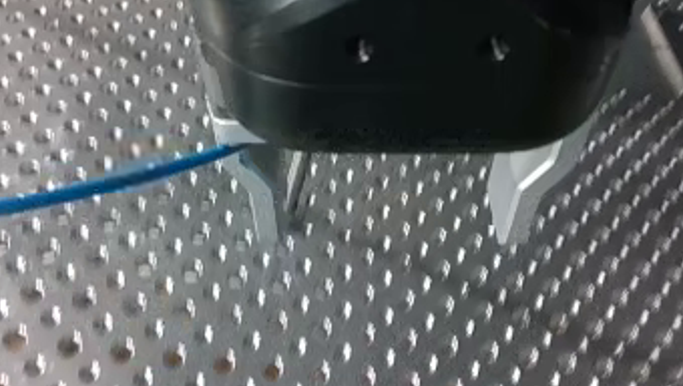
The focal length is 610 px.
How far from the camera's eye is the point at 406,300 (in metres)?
0.288

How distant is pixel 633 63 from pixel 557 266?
8.84 inches

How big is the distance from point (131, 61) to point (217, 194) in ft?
0.330

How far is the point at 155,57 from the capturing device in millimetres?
346

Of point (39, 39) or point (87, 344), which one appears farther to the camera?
point (39, 39)

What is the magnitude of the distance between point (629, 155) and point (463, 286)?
6.80 inches

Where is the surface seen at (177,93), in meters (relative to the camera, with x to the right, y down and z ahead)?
(-0.089, -0.054, 0.333)

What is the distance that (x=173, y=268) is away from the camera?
10.64 inches

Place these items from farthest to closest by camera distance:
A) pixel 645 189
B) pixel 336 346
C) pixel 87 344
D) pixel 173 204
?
pixel 645 189, pixel 173 204, pixel 336 346, pixel 87 344

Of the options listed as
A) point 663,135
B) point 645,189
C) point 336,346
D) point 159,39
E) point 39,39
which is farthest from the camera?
point 663,135

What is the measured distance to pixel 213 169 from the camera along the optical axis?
30.8cm

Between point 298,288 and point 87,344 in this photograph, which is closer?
point 87,344

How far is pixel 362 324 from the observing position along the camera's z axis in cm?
27.7

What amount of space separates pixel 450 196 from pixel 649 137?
0.170 meters

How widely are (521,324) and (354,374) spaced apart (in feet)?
0.297

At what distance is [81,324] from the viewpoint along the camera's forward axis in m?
0.246

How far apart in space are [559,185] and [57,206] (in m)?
0.271

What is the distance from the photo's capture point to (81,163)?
0.292 m

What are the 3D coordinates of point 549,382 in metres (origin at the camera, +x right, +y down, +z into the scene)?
(0.095, 0.087, 0.281)

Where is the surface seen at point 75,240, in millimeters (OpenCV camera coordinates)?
(-116, 21, 268)

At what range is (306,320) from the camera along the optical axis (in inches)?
10.65

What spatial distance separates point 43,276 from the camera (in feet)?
0.833

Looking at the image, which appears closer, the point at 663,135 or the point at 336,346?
the point at 336,346
